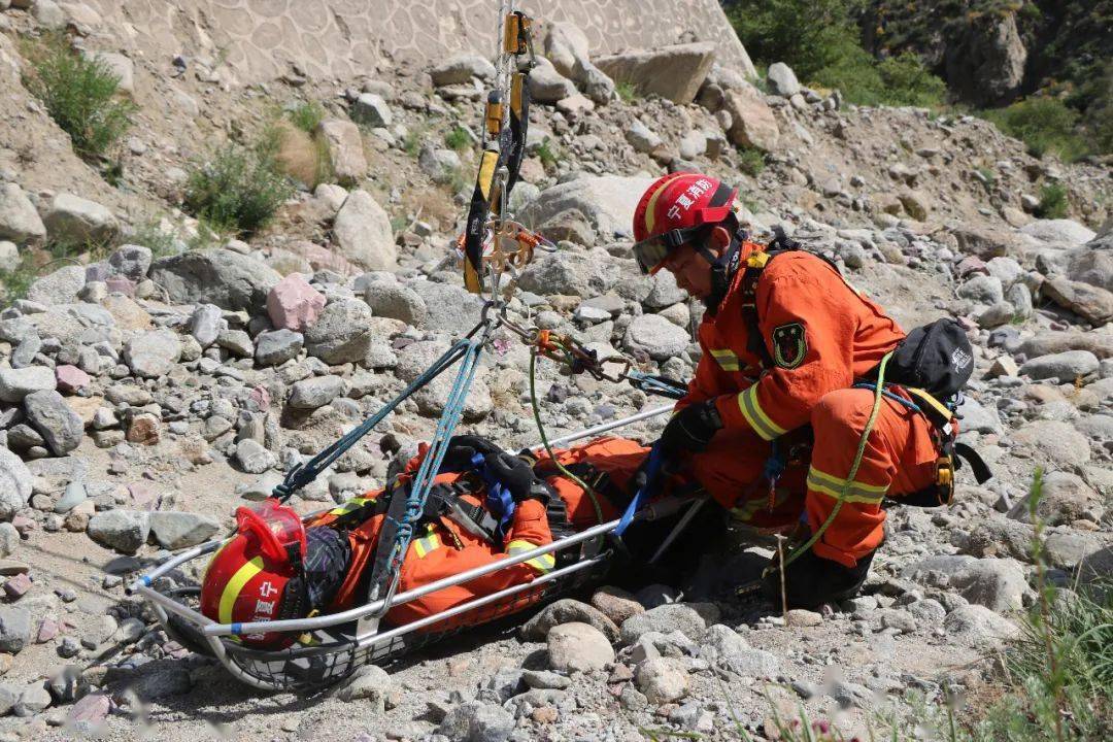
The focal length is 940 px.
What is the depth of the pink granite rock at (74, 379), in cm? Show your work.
Opposite edges: (56, 379), (90, 379)
Actual size: about 17.1 cm
Size in the image = 90 - 56 = 34 px
Depth = focal length * actual size / size in the image = 940 * 17.1 / 34 = 472.8 cm
